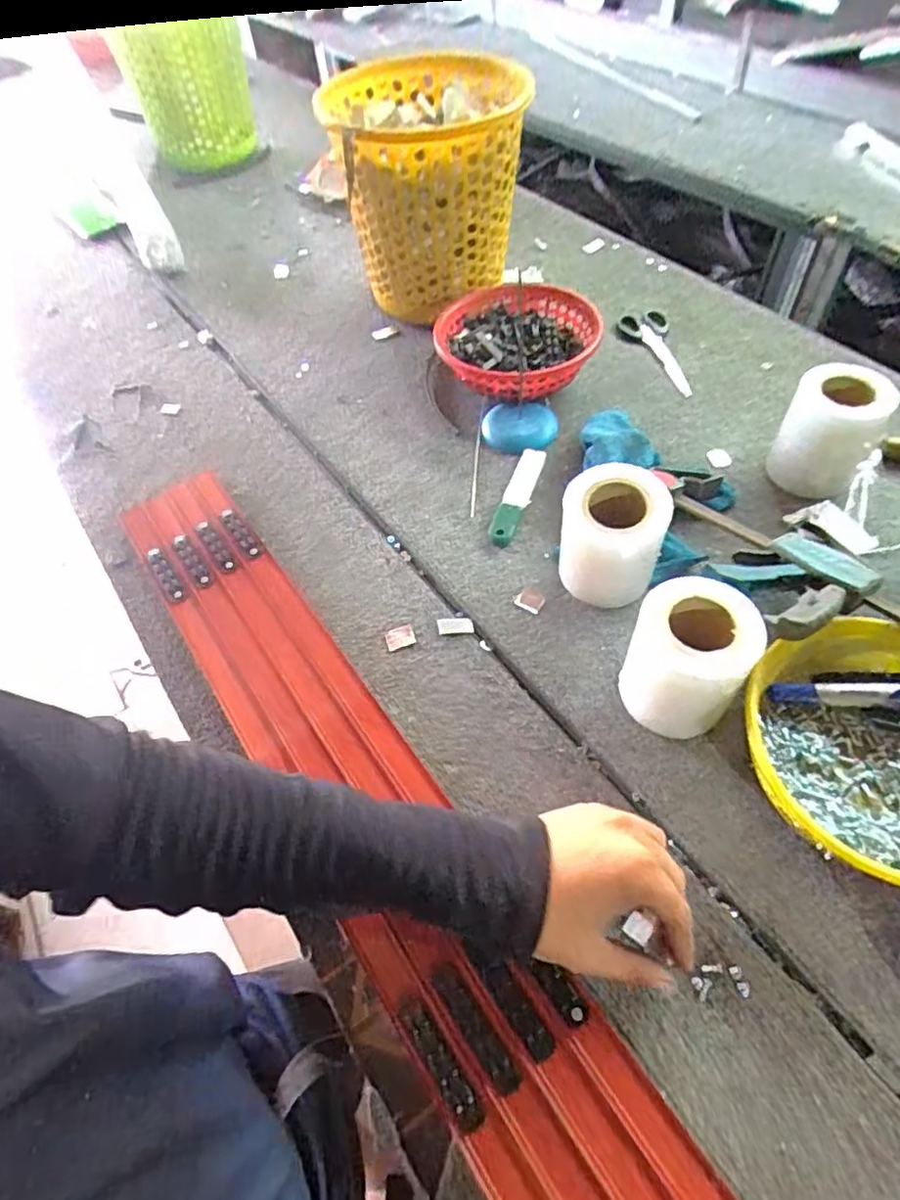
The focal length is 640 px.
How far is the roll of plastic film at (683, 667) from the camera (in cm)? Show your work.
Edges: (730, 585), (640, 725)
Real size parallel to the image plane ≈ 12.9 cm
Size in pixels = √((730 − 640)² + (725 − 585)²) = 166 px
Distance from the camera = focal length × real size ÷ size in pixels = 640 × 12.9 ÷ 166 = 49.7 cm
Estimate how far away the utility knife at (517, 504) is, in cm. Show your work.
Edges: (538, 450), (496, 546)
Real size parallel to the image plane ≈ 11.1 cm
Size in pixels = √((538 − 496)² + (546 − 450)²) = 105 px
Distance from the camera = focal length × real size ÷ size in pixels = 640 × 11.1 ÷ 105 = 67.7 cm
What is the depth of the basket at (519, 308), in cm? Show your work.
Edges: (432, 339), (602, 339)
Real size parallel to the image plane ≈ 21.1 cm
Size in pixels = 602 − 432 = 170 px
Distance from the camera = focal length × real size ÷ size in pixels = 640 × 21.1 ÷ 170 = 79.4 cm
